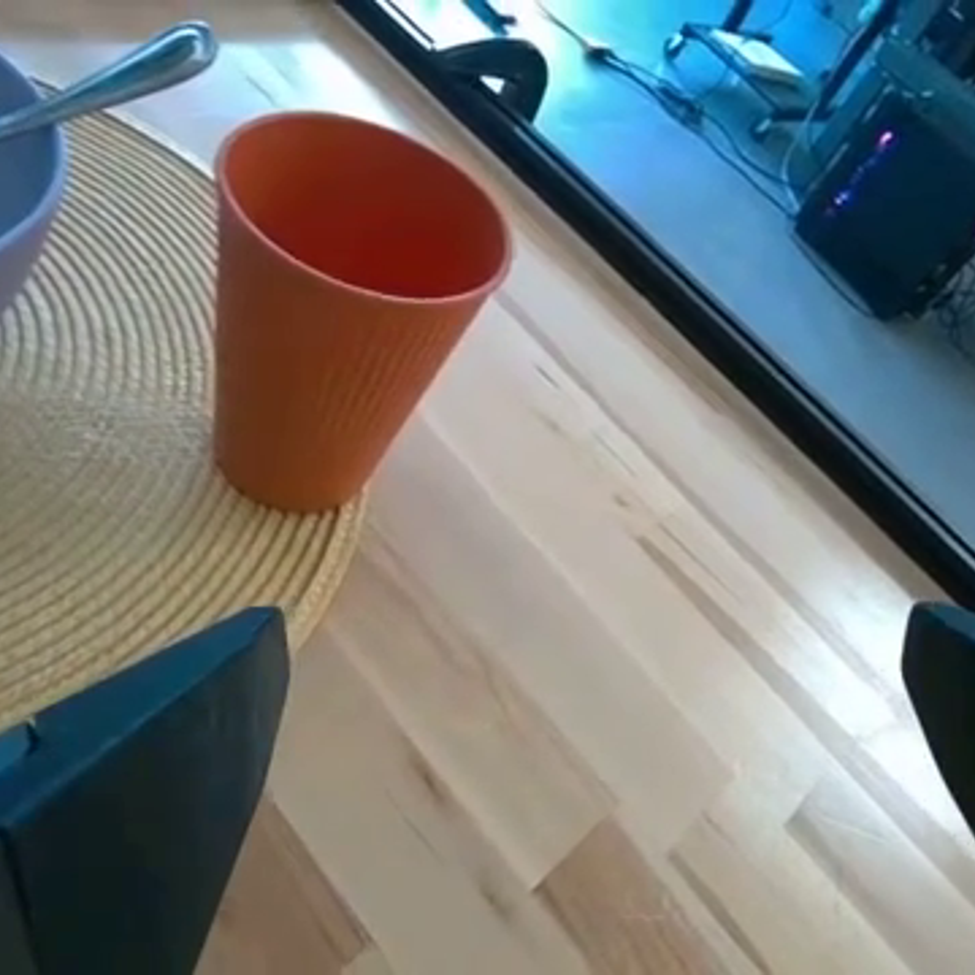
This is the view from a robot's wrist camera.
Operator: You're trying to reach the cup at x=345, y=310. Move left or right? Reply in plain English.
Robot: To line up with the cup at x=345, y=310, the gripper must shift left.
